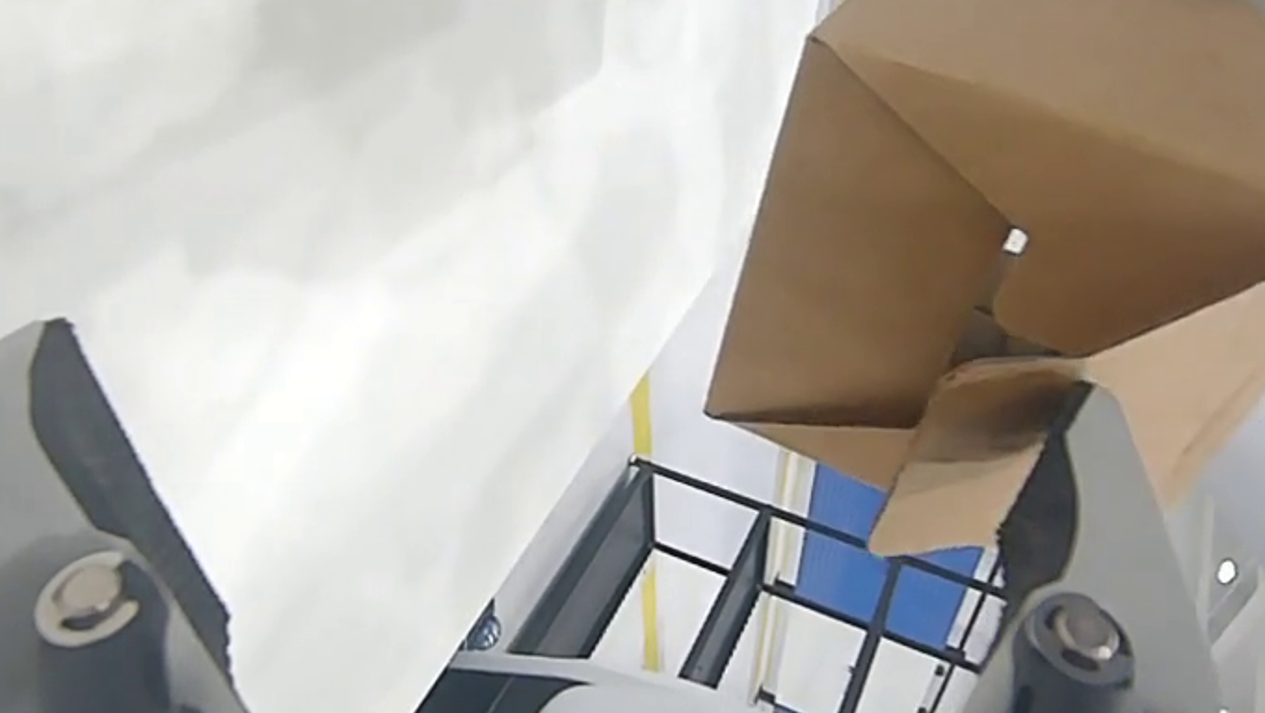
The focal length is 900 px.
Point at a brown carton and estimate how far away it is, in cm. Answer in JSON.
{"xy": [1169, 159], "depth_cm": 12.0}
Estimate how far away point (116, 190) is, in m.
0.180
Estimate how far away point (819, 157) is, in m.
0.142
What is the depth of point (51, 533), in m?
0.080
